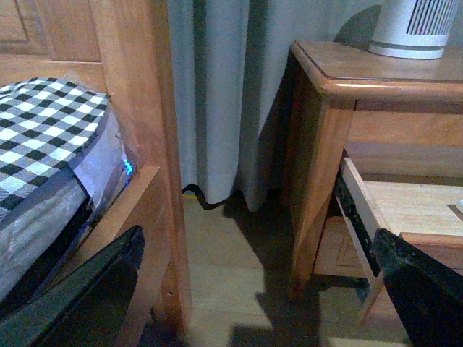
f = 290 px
Operator: Left/right offset of the black-and-white checked cover at column 43, row 129 with respect to the end effector? No need to be exact.
Robot: Left by 7 inches
Operator: How far ahead, along the approach direction, is the black-and-white checked cover at column 43, row 129 from the gripper fingers? No need to be exact.
Robot: Around 6 inches
